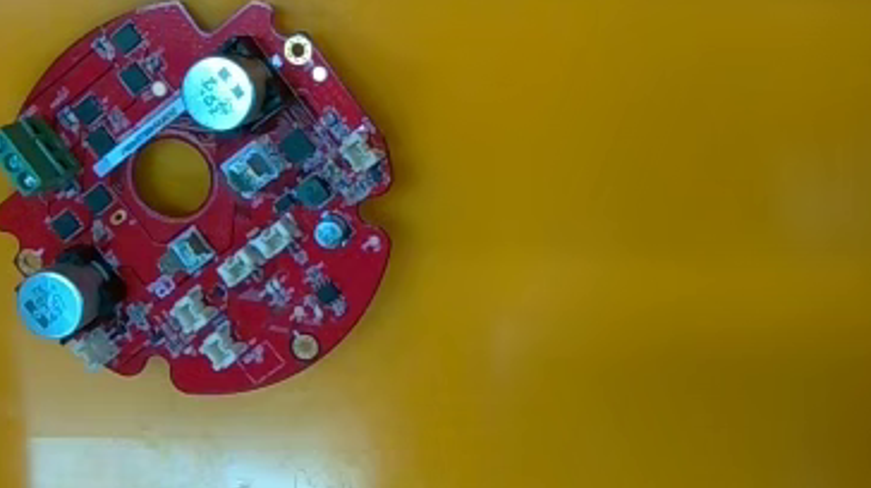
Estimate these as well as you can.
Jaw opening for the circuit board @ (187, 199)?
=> 0.085 m.
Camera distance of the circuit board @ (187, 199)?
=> 0.218 m.
